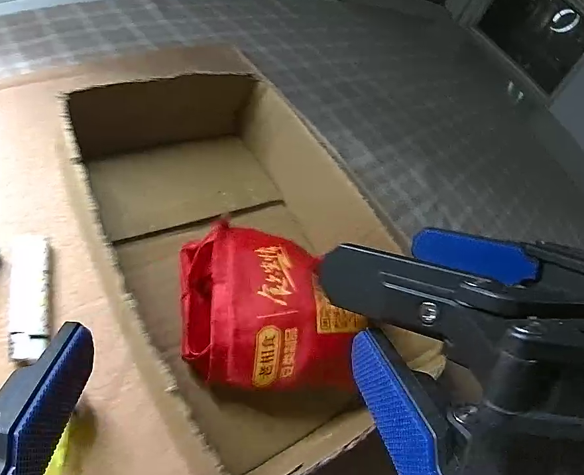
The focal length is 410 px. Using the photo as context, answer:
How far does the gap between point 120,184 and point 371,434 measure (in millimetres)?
270

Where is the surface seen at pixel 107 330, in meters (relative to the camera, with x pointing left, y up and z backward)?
(0.114, -0.060, -0.234)

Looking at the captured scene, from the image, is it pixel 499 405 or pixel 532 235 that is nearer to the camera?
pixel 499 405

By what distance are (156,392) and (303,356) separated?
0.085m

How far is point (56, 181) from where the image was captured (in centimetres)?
27.3

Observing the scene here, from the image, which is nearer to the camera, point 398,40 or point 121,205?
point 121,205

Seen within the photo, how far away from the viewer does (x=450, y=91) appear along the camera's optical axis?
752mm

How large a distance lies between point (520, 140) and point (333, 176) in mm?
705

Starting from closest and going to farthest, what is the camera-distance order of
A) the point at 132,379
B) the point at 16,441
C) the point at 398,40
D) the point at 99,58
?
the point at 16,441 → the point at 132,379 → the point at 99,58 → the point at 398,40

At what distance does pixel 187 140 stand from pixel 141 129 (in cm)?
5.1

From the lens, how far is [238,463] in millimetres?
228

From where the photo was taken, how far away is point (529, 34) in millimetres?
1160

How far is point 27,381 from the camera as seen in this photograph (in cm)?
7.3

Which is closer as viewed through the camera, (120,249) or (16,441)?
(16,441)

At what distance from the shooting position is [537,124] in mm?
975

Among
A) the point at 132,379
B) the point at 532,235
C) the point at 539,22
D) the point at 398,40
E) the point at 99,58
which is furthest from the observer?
the point at 539,22

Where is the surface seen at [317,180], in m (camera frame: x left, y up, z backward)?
(-0.021, 0.045, -0.326)

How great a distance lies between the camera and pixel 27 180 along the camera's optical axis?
261mm

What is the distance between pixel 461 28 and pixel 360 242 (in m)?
1.303

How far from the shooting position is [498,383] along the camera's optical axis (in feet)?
0.245

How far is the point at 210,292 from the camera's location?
247 millimetres

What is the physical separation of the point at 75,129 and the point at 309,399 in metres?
0.259

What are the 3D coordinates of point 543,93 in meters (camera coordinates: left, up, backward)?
(-0.912, 0.477, -1.189)
